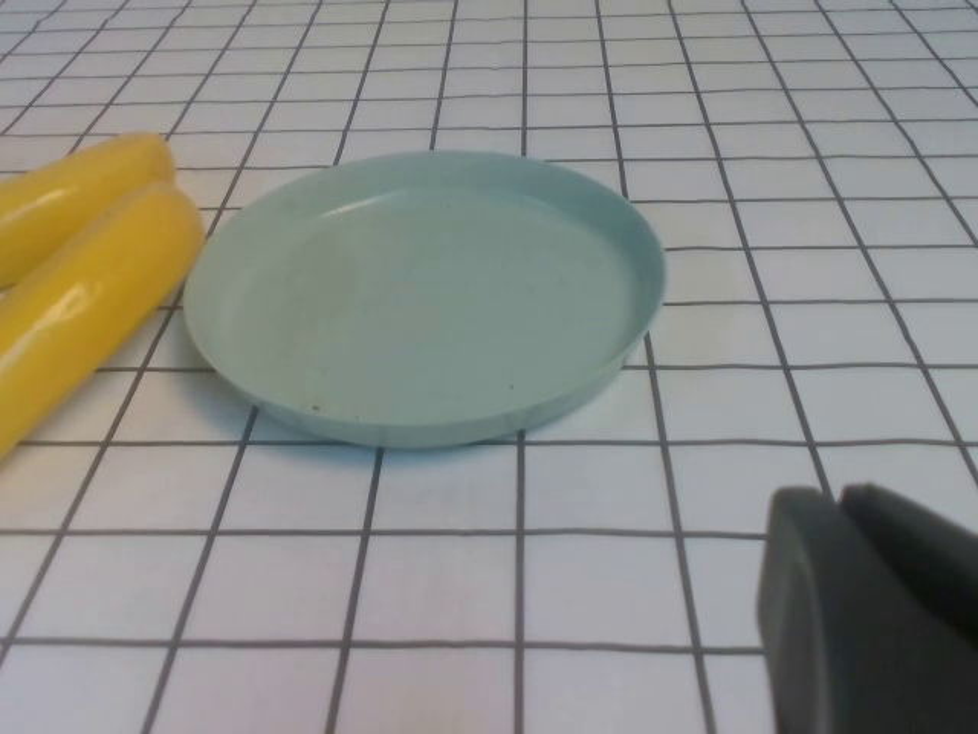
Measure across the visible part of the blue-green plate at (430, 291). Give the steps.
True span ≈ 19.0 cm
Edges: (186, 326), (664, 273)
Span in the image = √((664 - 186)² + (326 - 273)²) = 481 px
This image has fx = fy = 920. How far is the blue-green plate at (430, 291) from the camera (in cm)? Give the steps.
Distance = focal length × true span / span in the image = 920 × 19.0 / 481 = 36.3 cm
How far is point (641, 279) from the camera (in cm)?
38.6
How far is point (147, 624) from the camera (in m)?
0.280
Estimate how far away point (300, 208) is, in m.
0.431
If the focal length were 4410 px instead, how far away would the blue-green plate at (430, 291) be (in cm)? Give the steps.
Distance = focal length × true span / span in the image = 4410 × 19.0 / 481 = 174.2 cm
